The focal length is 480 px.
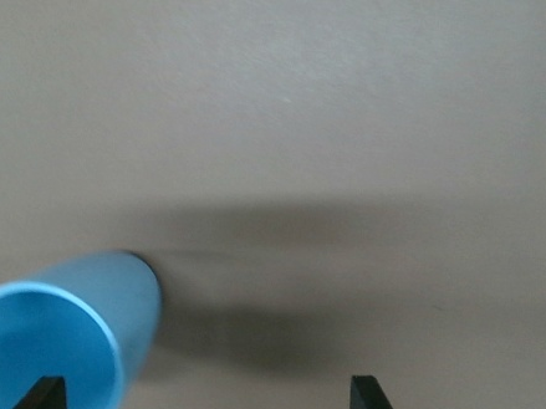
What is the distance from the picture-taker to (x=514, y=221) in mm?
278

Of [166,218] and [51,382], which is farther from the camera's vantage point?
[166,218]

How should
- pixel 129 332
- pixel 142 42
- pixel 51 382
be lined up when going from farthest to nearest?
pixel 142 42 > pixel 129 332 > pixel 51 382

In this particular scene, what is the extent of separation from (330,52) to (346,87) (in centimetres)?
2.1

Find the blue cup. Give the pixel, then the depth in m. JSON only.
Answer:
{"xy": [61, 349], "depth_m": 0.266}

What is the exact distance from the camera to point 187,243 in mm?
287

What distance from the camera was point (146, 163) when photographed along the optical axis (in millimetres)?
278

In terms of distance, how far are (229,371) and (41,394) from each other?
0.182 m

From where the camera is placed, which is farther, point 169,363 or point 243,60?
point 169,363

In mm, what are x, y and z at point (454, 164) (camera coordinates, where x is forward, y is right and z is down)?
(273, 100, -22)

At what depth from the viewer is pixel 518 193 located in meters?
0.275

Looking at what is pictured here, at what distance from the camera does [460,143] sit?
270 millimetres

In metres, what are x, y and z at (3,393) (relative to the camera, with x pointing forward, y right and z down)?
(0.220, -0.129, 0.090)

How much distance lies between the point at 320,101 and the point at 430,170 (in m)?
0.073

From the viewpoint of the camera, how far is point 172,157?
0.277 meters

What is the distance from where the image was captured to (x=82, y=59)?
268mm

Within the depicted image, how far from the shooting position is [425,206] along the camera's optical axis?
0.912 feet

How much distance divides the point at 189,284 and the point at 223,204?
54 mm
